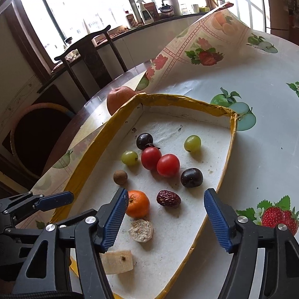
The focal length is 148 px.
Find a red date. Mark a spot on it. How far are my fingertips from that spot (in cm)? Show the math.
Where the fingertips would meet: at (166, 192), depth ≈ 12.9 cm
Red date: at (168, 198), depth ≈ 16.7 cm
Forward = object depth − fingertip depth = 16.7 − 12.9 = 3.8 cm
Right of the fingertips ≈ 0.3 cm
Down from the fingertips ≈ 1.8 cm
Distance = √(forward² + right² + down²) = √(3.8² + 0.3² + 1.8²) = 4.2 cm
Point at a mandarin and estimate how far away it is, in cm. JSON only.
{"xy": [137, 203], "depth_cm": 16.2}
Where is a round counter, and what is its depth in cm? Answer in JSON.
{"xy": [281, 143], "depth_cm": 17.4}
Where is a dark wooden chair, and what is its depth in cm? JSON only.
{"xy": [89, 51], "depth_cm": 75.5}
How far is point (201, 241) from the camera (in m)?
0.144
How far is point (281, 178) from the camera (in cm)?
15.4
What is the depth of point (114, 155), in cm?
24.2
